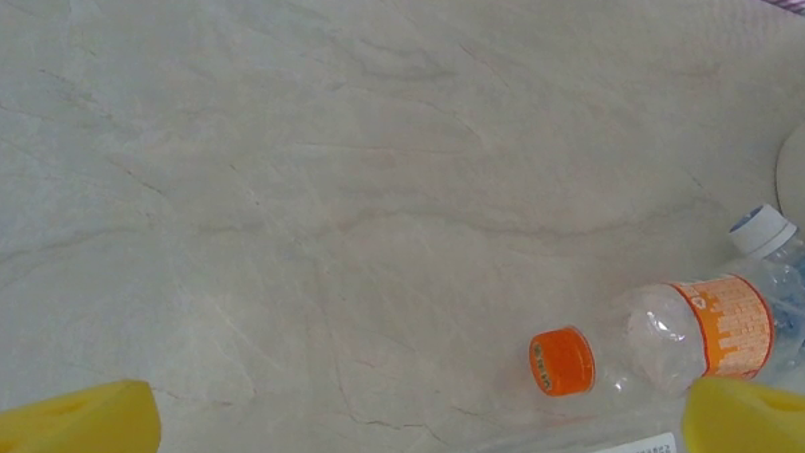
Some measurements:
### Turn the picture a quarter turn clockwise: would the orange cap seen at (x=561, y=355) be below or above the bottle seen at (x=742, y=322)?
Above

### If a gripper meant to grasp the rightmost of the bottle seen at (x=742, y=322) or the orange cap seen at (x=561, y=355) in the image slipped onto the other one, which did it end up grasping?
The orange cap

